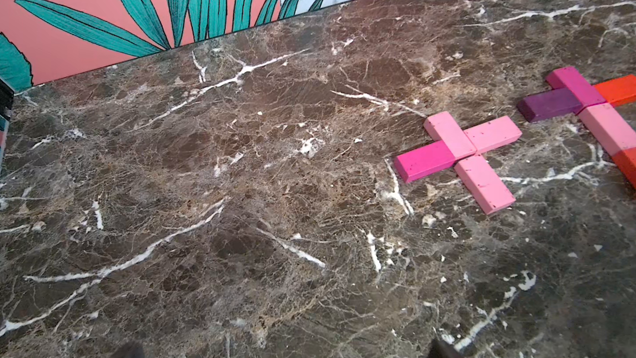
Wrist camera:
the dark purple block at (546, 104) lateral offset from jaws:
Right by 12.7 in
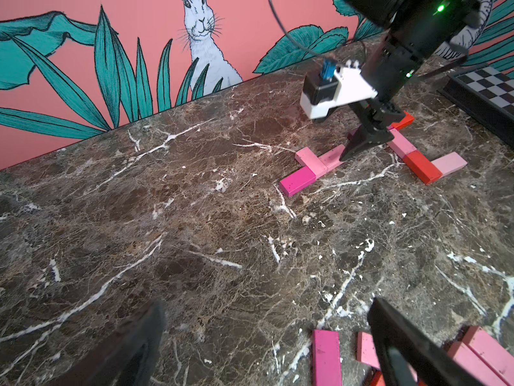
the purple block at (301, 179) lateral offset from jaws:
Right by 2.5 in
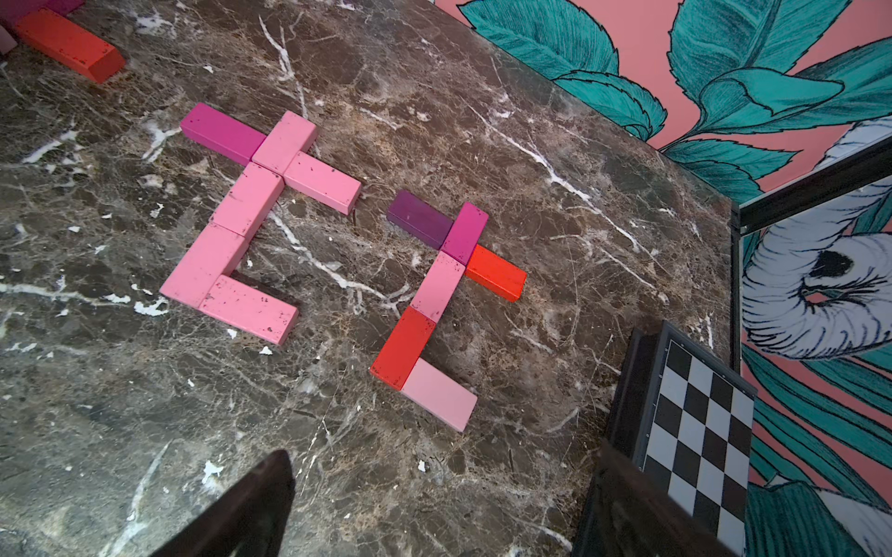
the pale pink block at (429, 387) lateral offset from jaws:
Left by 0.5 in
